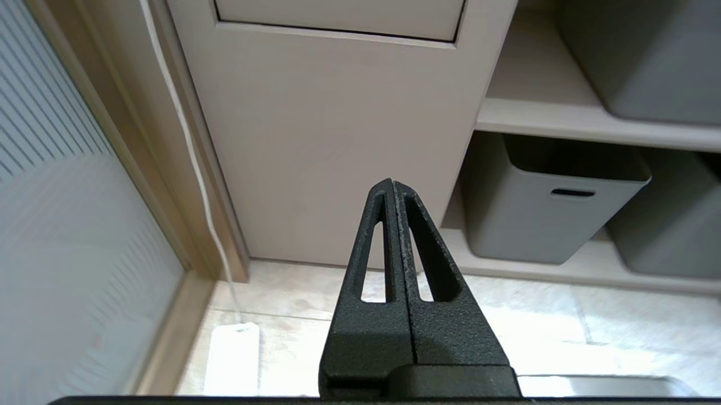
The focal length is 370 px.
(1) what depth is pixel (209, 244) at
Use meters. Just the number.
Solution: 0.72
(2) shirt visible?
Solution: no
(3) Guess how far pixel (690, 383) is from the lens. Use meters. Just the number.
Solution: 0.73
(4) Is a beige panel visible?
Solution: yes
